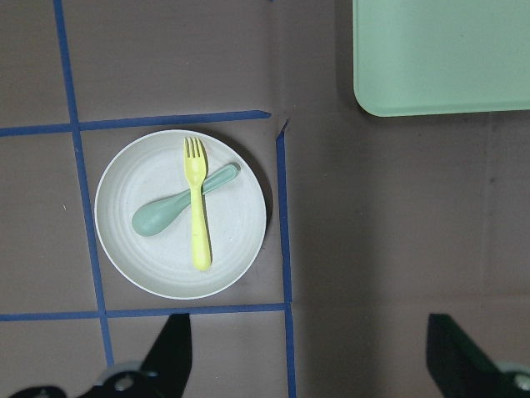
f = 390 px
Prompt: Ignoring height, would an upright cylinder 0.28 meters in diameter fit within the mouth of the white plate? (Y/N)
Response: N

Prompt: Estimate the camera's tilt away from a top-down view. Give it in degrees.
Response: 10 degrees

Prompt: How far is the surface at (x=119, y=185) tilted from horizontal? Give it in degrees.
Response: 29 degrees

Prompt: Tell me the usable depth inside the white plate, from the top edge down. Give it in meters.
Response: 0.02 meters

